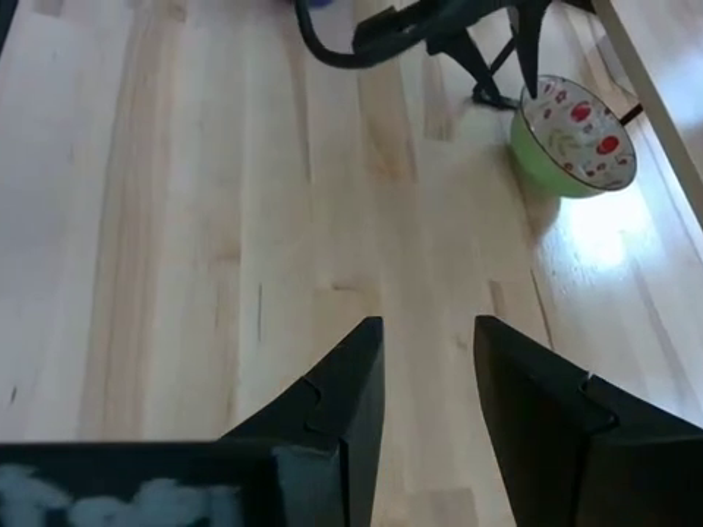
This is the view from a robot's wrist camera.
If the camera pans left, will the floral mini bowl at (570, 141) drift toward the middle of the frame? no
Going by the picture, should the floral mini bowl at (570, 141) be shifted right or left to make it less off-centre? left
